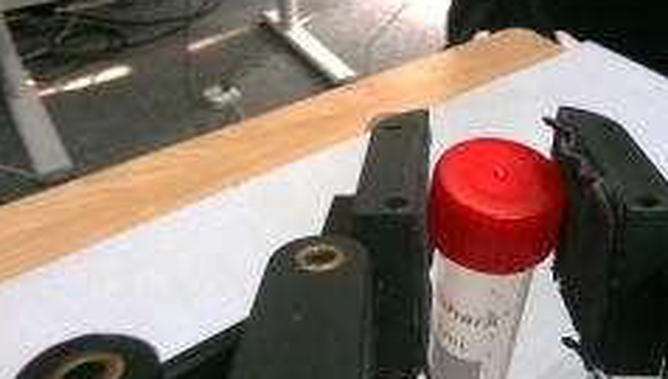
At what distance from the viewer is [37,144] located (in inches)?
58.42

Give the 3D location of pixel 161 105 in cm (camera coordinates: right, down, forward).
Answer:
(-43.0, -21.8, 163.0)

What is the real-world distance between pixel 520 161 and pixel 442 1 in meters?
2.154

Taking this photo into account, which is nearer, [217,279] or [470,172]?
[470,172]

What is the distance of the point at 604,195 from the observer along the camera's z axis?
0.229 feet

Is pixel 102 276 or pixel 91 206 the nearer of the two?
pixel 102 276

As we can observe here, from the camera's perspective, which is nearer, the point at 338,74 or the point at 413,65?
the point at 413,65

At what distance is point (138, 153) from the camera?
1486 mm

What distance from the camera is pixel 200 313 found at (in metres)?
0.365

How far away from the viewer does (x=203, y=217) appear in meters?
0.425

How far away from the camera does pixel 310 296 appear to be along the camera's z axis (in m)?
0.063

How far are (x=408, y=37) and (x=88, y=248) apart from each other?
1619 mm

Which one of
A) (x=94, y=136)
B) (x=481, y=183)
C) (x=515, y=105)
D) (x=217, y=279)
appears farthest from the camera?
(x=94, y=136)

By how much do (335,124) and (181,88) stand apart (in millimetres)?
1242

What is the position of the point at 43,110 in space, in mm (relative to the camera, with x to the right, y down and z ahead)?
(-686, -194, 1580)

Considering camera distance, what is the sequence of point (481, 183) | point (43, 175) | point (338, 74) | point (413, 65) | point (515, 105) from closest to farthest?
1. point (481, 183)
2. point (515, 105)
3. point (413, 65)
4. point (43, 175)
5. point (338, 74)

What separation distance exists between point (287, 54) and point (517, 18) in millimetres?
679

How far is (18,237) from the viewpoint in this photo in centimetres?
44.5

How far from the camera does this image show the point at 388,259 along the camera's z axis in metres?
0.074

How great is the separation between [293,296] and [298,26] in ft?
6.188

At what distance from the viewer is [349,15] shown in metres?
2.011

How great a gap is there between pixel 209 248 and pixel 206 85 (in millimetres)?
1364

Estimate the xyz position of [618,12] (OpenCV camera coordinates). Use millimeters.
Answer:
(658, -409, 1306)
